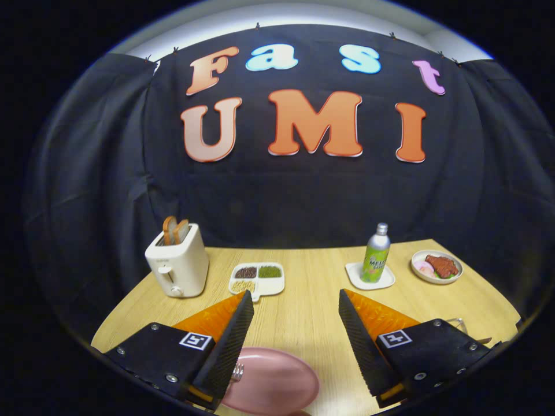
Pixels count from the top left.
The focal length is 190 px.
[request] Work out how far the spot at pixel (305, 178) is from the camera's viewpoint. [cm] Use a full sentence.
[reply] The range from the camera to the spot at pixel (305, 178) is 71.7 centimeters.
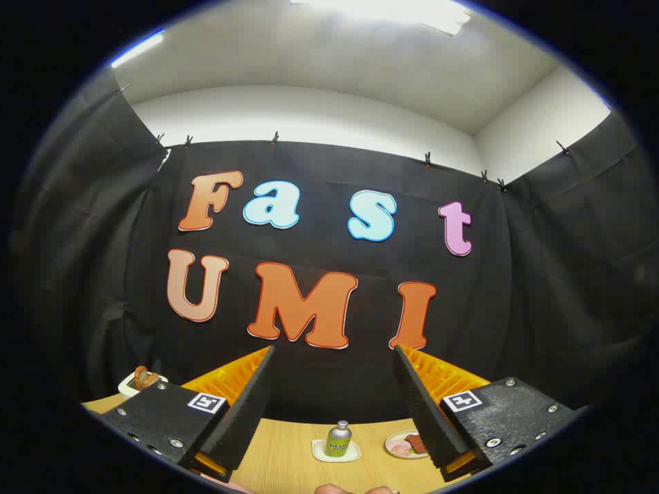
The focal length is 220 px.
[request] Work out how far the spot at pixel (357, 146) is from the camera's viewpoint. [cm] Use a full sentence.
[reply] The range from the camera to the spot at pixel (357, 146) is 107.7 centimeters.
